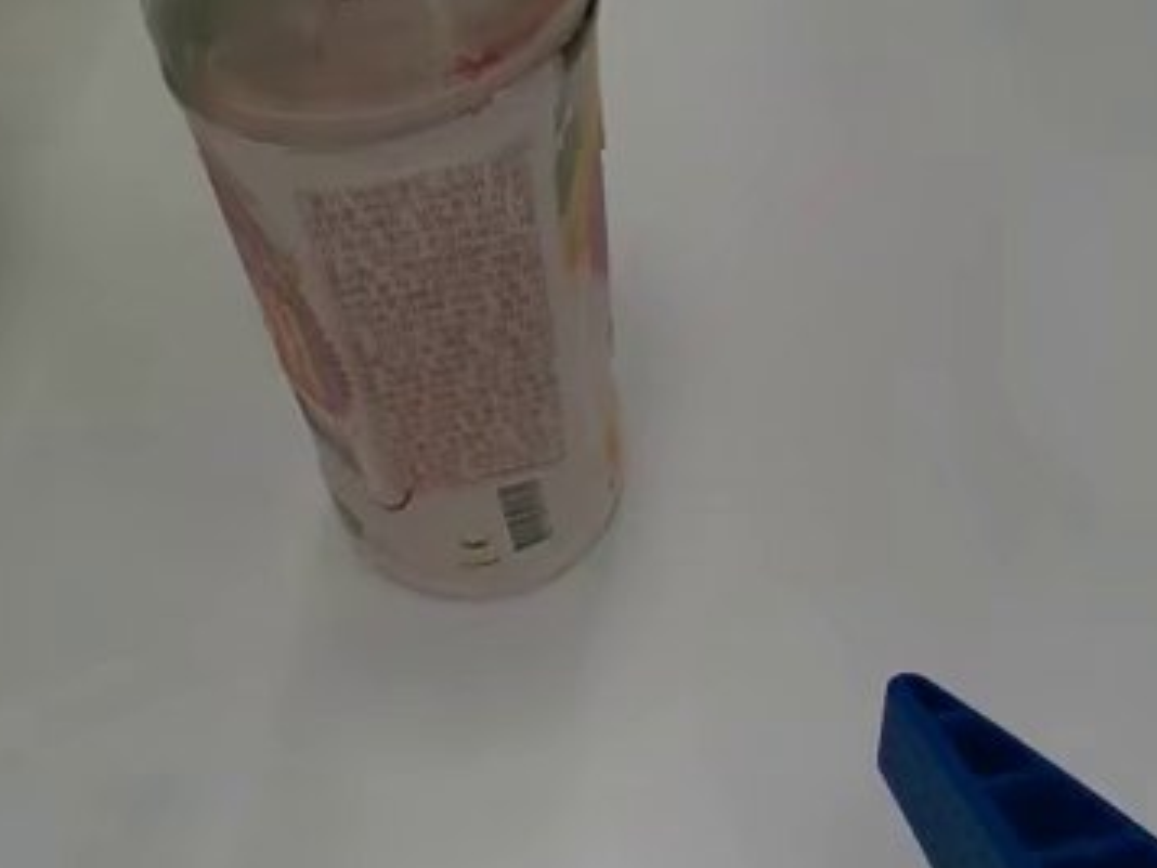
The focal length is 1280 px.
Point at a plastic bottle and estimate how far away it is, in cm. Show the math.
Location: (398, 118)
Opposite edges: (148, 27), (596, 7)
Size in pixels = √((596 - 148)² + (27 - 7)²) = 448 px
True size ≈ 6.5 cm
Depth = focal length × true size / size in pixels = 1280 × 6.5 / 448 = 18.6 cm
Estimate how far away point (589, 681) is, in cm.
27.4
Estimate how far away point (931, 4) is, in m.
0.375
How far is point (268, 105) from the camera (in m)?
0.175
